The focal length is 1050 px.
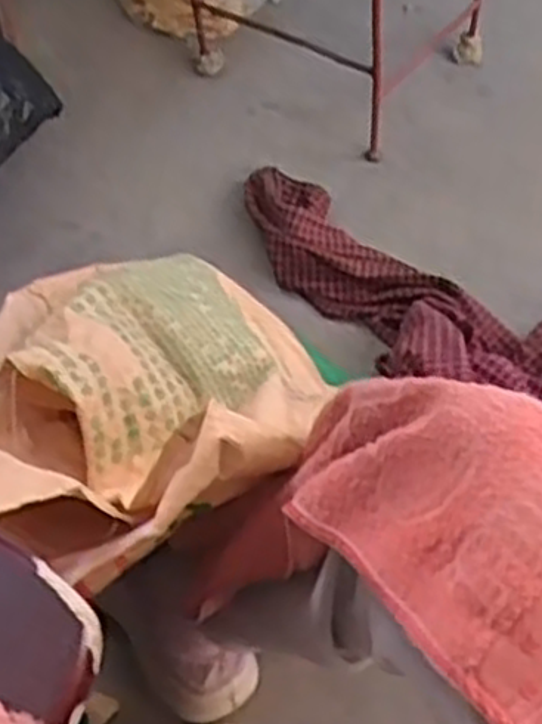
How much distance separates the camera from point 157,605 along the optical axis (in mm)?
827

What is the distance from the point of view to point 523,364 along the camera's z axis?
974 mm

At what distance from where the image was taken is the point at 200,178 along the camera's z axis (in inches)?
47.68

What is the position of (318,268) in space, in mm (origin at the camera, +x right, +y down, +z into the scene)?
(49, -96, 1074)

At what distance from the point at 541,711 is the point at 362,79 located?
0.862 meters

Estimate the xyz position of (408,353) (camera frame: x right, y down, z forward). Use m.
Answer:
(0.124, -0.008, 0.946)

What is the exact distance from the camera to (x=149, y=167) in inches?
48.20

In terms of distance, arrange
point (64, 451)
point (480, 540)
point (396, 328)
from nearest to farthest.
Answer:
point (480, 540), point (64, 451), point (396, 328)

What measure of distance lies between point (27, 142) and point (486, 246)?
54.6 centimetres

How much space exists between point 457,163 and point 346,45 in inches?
12.03

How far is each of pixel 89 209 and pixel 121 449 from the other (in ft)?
1.707

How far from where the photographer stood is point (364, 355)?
1.049 m

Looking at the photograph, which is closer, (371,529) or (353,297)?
(371,529)

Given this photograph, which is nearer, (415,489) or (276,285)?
(415,489)

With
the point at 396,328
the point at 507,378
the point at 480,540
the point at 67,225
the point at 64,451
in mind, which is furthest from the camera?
the point at 67,225

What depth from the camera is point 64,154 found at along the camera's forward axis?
1.232 metres

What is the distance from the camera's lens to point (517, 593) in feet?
1.510

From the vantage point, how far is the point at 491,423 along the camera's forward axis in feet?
1.621

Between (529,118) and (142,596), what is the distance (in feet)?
2.408

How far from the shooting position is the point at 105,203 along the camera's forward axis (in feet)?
3.954

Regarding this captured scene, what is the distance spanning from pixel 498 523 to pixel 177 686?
41.9 centimetres

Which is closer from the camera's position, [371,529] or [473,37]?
[371,529]

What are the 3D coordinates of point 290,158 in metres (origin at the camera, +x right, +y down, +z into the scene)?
(0.022, -0.235, 1.203)
